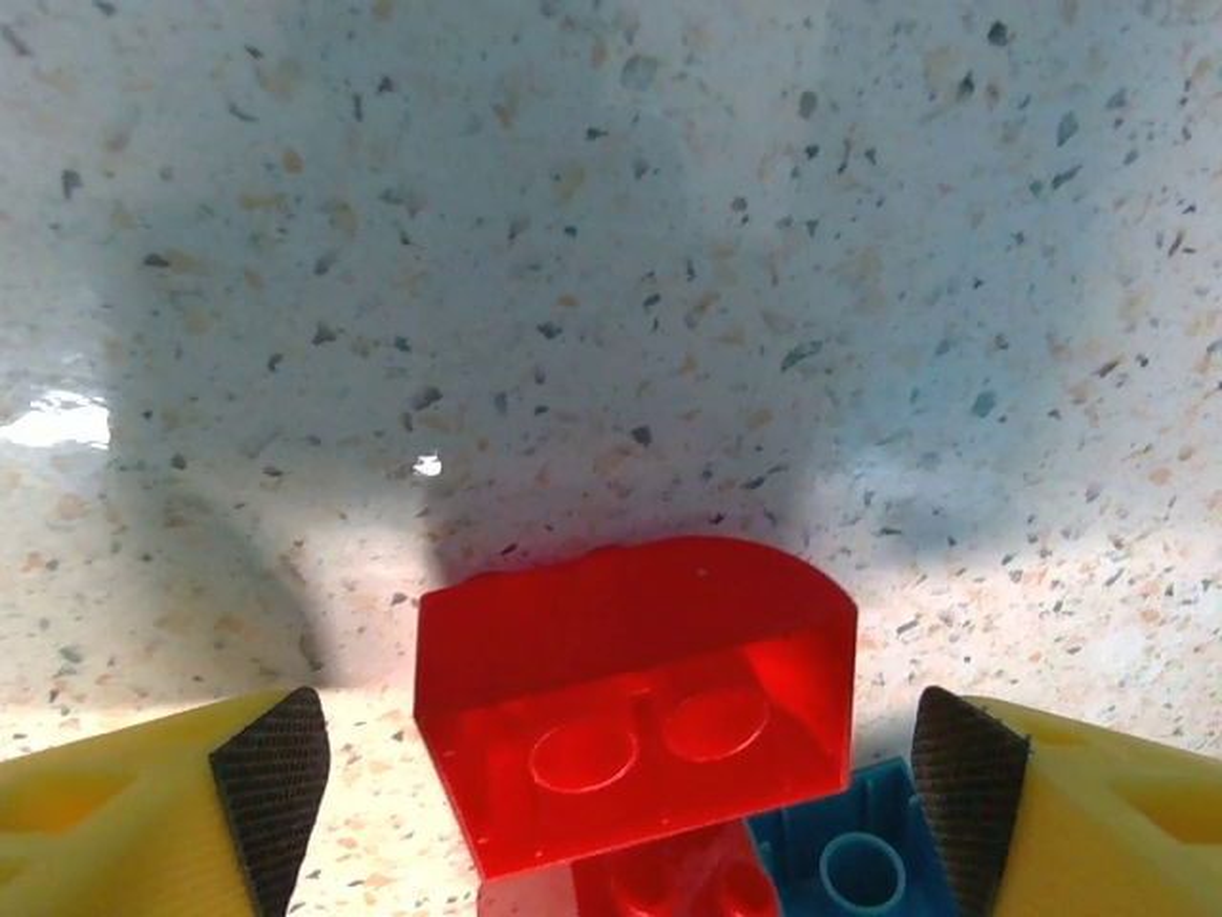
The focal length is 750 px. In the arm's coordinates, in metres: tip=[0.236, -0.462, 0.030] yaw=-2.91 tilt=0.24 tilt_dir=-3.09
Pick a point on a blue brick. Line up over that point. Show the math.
Blue brick: at (867, 860)
Where the gripper would land: (621, 730)
Offset right in the picture ≈ 0.042 m
Offset up in the picture ≈ -0.042 m
Picture right, in the arm's axes = (cos(yaw), sin(yaw)) = (cos(-2.91), sin(-2.91)) = (-0.973, -0.230)
Picture up, in the arm's axes = (-sin(yaw), cos(yaw)) = (0.230, -0.973)
Move = offset right × picture right + offset up × picture up = 0.042 × (-0.973, -0.230) + (-0.042) × (0.230, -0.973) = (-0.051, 0.031) m
New position = tip + move = (0.236, -0.462) + (-0.051, 0.031) = (0.185, -0.431) m
Distance to move = √((-0.051)² + 0.031²) = 0.060 m
Lined up to begin with (within 0.02 m)? 0.060 ≥ 0.02, so no
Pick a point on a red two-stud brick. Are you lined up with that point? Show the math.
Red two-stud brick: at (638, 698)
Where the gripper would land: (621, 730)
Offset right in the picture ≈ 0.001 m
Offset up in the picture ≈ 0.013 m
Picture right, in the arm's axes = (cos(yaw), sin(yaw)) = (cos(-2.91), sin(-2.91)) = (-0.973, -0.230)
Picture up, in the arm's axes = (-sin(yaw), cos(yaw)) = (0.230, -0.973)
Move = offset right × picture right + offset up × picture up = 0.001 × (-0.973, -0.230) + 0.013 × (0.230, -0.973) = (0.002, -0.013) m
New position = tip + move = (0.236, -0.462) + (0.002, -0.013) = (0.238, -0.475) m
Distance to move = √(0.002² + (-0.013)²) = 0.013 m
Lined up (within 0.02 m)? 0.013 < 0.02, so yes
